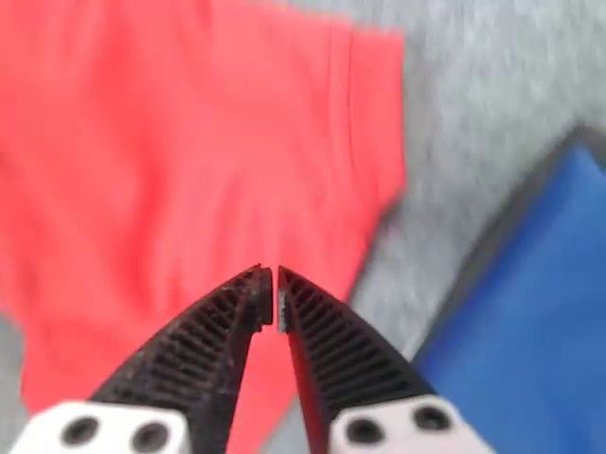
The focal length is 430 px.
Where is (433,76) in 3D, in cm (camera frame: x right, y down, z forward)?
(5.8, -6.2, 18.4)

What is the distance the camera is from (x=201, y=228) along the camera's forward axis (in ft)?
0.632

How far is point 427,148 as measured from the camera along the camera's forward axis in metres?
0.191

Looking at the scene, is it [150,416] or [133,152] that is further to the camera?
[133,152]

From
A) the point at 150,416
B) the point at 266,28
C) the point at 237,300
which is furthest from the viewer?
the point at 266,28

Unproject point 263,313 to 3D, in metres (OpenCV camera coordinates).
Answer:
(-0.010, 0.027, 0.127)

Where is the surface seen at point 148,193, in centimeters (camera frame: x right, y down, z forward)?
(-6.5, -1.2, 18.7)

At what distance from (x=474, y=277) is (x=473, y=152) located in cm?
5.7

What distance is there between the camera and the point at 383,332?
0.688 feet

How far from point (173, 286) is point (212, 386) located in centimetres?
12.0

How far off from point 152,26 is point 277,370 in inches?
6.43

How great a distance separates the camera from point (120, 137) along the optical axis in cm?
18.2

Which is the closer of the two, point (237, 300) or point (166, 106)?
point (237, 300)

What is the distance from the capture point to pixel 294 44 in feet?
0.583

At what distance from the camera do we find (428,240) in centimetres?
20.0

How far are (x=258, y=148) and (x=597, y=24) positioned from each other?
154mm

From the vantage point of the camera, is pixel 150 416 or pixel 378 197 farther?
pixel 378 197

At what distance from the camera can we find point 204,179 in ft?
0.616

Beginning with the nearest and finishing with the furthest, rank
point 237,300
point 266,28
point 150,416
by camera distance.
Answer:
1. point 150,416
2. point 237,300
3. point 266,28

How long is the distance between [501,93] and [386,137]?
5.3cm

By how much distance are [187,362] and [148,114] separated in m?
0.122

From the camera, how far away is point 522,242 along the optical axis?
15.5cm

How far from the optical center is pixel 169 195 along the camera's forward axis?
0.618 ft
